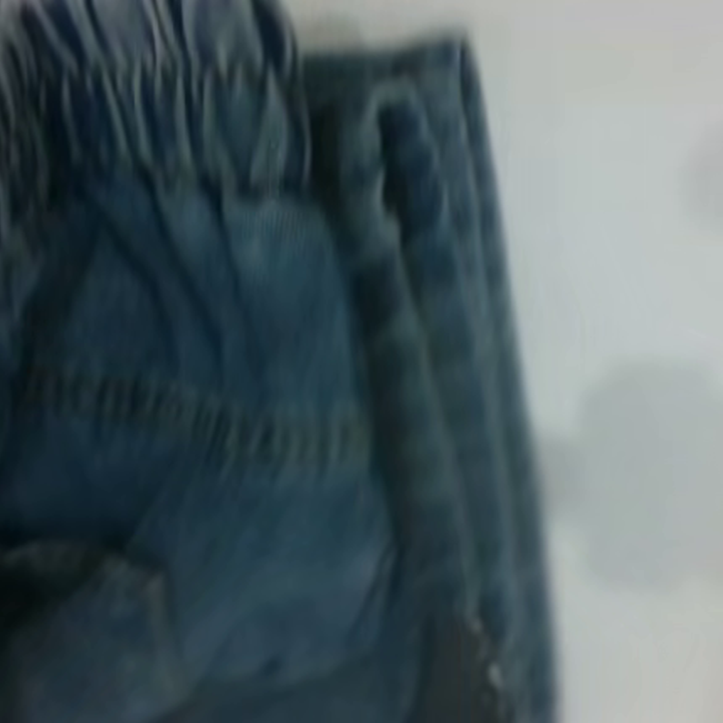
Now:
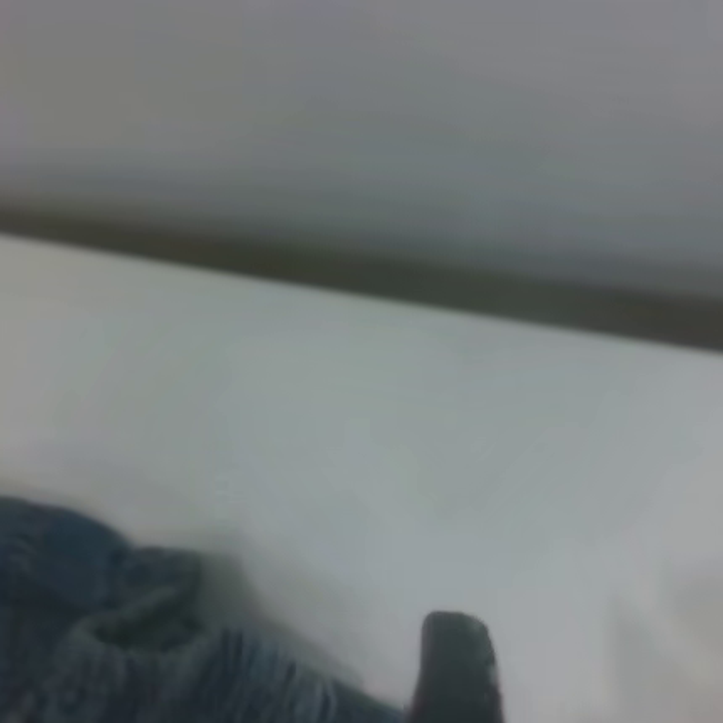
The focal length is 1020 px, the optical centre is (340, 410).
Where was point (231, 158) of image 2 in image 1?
out of view
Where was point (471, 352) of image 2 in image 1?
out of view
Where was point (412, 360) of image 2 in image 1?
out of view
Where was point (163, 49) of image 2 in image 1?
out of view
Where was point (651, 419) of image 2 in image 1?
out of view
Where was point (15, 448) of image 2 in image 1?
out of view
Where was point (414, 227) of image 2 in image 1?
out of view
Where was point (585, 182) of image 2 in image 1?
out of view
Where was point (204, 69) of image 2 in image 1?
out of view
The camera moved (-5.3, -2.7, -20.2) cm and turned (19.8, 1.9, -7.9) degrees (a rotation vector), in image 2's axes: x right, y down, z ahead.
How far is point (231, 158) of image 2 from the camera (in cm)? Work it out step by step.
Match in image 1: out of view, so can't triangulate
Estimated depth: about 53.2 cm
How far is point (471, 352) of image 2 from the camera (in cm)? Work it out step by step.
Match in image 1: out of view, so can't triangulate
Estimated depth: about 50.9 cm
